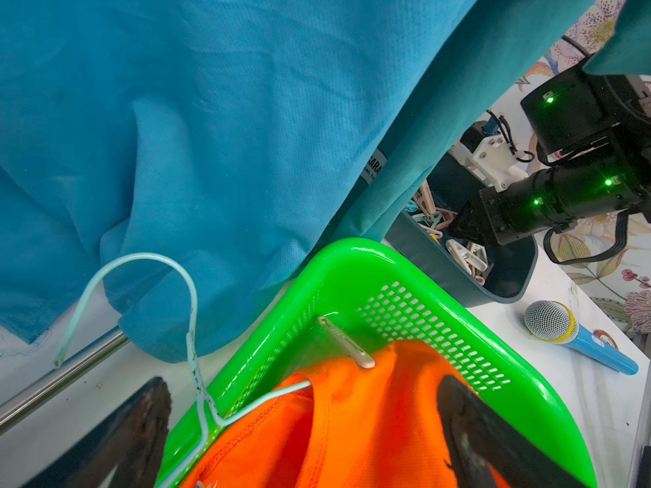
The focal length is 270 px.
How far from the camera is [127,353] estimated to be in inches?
8.89

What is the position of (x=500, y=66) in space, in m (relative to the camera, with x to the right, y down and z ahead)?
(0.091, -0.087, 0.149)

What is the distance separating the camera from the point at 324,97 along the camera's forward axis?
127mm

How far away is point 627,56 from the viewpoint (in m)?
0.156

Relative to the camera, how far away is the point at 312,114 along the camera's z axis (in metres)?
0.134

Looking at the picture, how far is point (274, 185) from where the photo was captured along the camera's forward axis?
0.165 meters

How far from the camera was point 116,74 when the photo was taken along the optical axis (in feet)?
0.516

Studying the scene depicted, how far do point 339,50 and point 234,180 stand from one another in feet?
0.347

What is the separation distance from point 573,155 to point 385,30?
267 millimetres

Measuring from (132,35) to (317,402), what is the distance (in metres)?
0.240

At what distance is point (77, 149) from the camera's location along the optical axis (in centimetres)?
15.4

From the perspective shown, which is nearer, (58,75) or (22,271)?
(58,75)

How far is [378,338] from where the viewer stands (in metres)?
0.300

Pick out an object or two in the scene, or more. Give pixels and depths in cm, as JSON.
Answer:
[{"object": "orange t-shirt", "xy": [374, 422], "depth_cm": 22.6}]

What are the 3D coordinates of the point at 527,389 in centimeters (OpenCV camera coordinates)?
(16.9, 11.5, 24.8)

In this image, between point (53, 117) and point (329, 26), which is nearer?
point (329, 26)

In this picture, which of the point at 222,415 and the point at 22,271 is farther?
the point at 22,271

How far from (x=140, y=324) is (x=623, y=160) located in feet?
1.328
